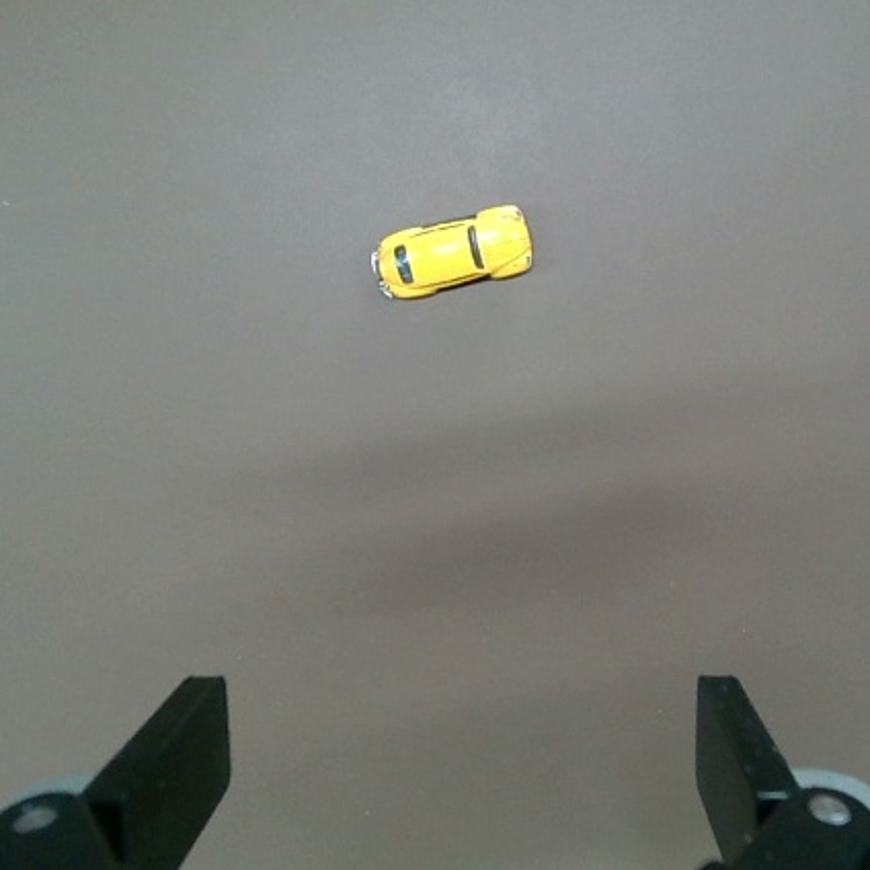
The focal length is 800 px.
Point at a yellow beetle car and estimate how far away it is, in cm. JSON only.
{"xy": [419, 261], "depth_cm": 53.8}
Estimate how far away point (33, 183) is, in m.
0.55
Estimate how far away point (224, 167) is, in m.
0.55
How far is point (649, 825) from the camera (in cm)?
64.7
